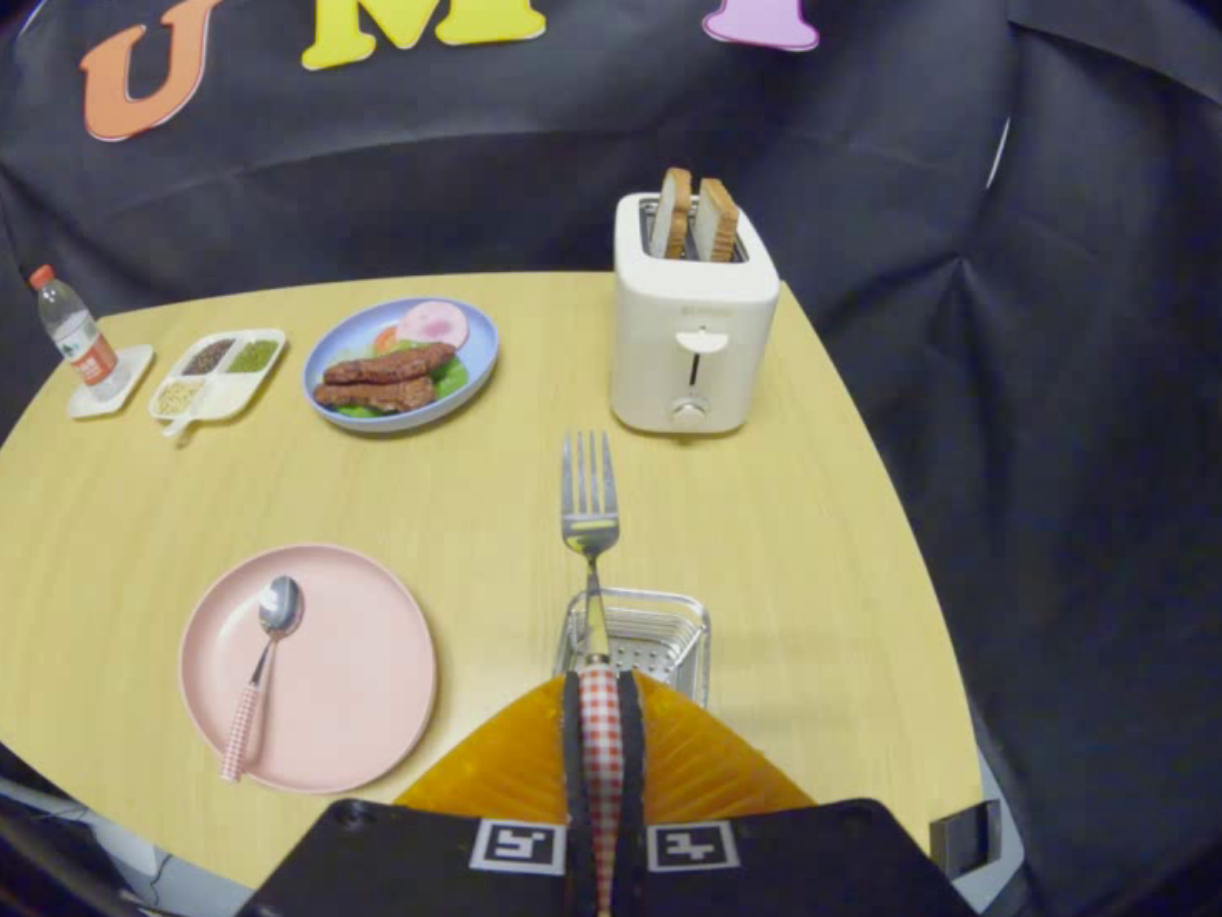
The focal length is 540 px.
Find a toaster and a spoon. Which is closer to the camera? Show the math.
Toaster: pixel (696, 306), depth ≈ 36.4 cm
Spoon: pixel (281, 598), depth ≈ 31.6 cm
Compare the depths: 31.6 < 36.4
Answer: spoon
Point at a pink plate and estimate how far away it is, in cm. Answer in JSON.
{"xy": [348, 677], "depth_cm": 29.1}
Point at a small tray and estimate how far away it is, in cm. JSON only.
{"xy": [645, 632], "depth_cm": 31.9}
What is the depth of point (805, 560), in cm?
38.6
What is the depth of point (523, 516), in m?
0.407
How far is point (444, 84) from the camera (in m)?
0.510
